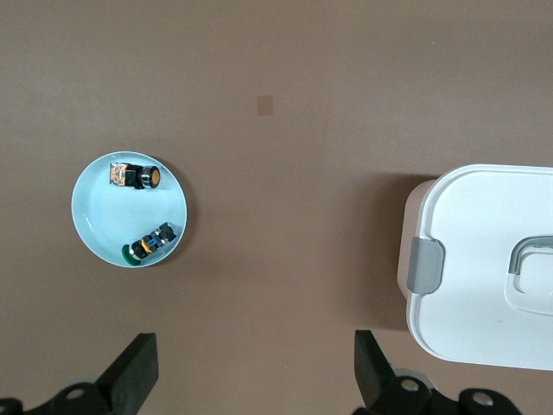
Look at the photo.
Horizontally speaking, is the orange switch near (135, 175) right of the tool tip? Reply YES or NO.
NO

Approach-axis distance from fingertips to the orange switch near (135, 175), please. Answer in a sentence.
Along the gripper's pointing direction, the orange switch near (135, 175) lies ahead of the fingertips by 0.347 m.

